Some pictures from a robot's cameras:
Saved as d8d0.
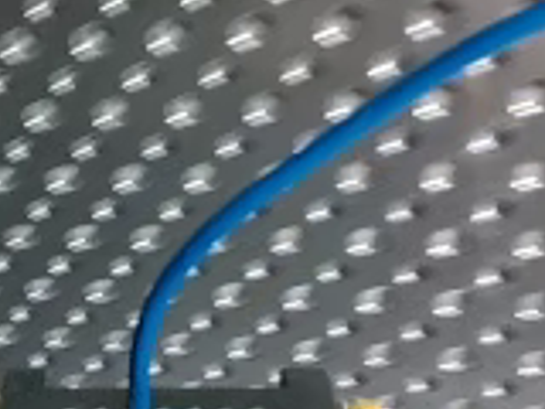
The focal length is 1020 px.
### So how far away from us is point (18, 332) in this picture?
12.4in or so.

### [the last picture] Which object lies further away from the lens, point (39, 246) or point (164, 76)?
Point (39, 246) is further away.

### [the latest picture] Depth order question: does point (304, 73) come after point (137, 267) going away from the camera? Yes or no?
No.

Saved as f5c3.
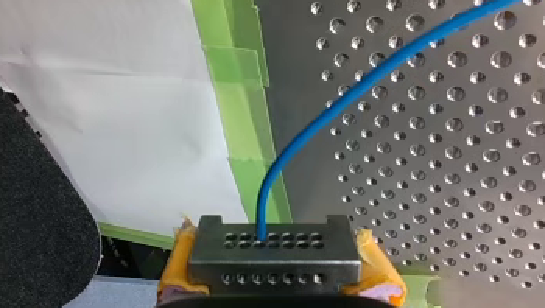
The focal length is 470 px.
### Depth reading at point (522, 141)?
10.1in, roughly.

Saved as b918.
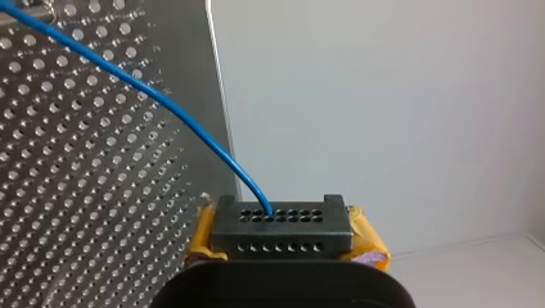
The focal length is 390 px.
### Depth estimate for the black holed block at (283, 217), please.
About 4.7in.

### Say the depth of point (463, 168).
Close to 49.8in.

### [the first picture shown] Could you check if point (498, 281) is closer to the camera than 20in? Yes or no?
Yes.

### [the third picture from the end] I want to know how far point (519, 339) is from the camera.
It's 10.9in away.

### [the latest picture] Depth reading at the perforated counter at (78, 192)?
It's roughly 15.9in from the lens.

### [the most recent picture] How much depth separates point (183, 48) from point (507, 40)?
Estimated 29.0in.

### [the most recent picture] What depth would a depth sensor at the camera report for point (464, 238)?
Roughly 54.8in.

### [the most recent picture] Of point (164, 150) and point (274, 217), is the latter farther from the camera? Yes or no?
No.

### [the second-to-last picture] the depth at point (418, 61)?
Maybe 10.0in.

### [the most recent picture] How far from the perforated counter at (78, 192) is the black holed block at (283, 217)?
13.9in or so.

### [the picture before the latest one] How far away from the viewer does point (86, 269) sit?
The camera is 19.2in from point (86, 269).

